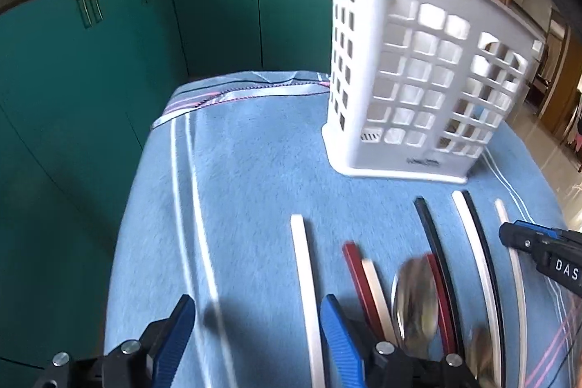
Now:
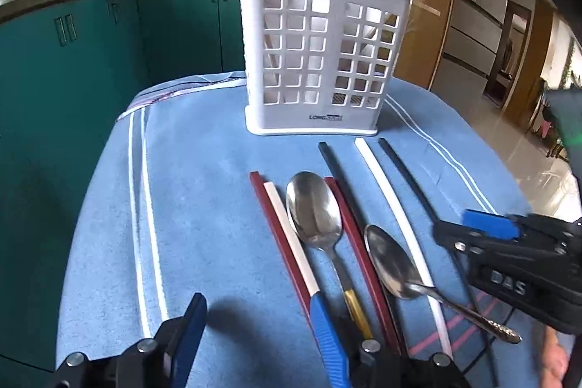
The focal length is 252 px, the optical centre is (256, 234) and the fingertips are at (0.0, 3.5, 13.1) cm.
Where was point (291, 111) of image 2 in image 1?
[389, 152]
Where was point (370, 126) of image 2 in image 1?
[463, 174]
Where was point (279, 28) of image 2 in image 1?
[402, 47]
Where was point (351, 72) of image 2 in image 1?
[464, 116]
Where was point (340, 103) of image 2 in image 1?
[442, 148]
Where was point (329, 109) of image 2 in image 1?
[429, 153]
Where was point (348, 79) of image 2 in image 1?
[459, 124]
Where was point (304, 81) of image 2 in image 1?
[414, 119]
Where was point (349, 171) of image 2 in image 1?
[448, 240]
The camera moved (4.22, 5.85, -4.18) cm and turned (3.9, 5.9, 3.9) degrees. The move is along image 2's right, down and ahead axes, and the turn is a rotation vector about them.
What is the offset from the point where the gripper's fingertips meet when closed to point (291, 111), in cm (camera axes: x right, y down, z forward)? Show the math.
Same point in image 1: (389, 152)
Lens distortion: too large to triangulate
Depth: about 20.9 cm
Right of the camera: about 3.2 cm
Down from the camera: about -11.2 cm
From the fingertips = (right, down, depth) - fingertips = (3.2, -11.2, 20.9) - (0.0, 3.5, 13.1) = (3.2, -14.7, 7.8) cm
Between the fingers? no
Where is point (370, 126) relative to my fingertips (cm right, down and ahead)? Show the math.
Same point in image 1: (463, 174)
Lens distortion: significant, but it mostly cancels in the depth
Without the rotation = (463, 174) rotated by (-3.9, -5.9, -3.9) degrees = (417, 184)
Parallax in y = 184 - 126 = 58 px
Pixels from centre = 184 - 234 = -50 px
Depth = (focal length * move down - pixels from centre * move ahead) / parallax = (252 * 5.85 - (-50) * (-4.18)) / 58 = (1474.2 - 209) / 58 = 1265.2 / 58 = 21.8 cm
Right of the camera: about 11.4 cm
Down from the camera: about -10.8 cm
From the fingertips = (right, down, depth) - fingertips = (11.4, -10.8, 21.8) - (0.0, 3.5, 13.1) = (11.4, -14.3, 8.7) cm
Between the fingers? no
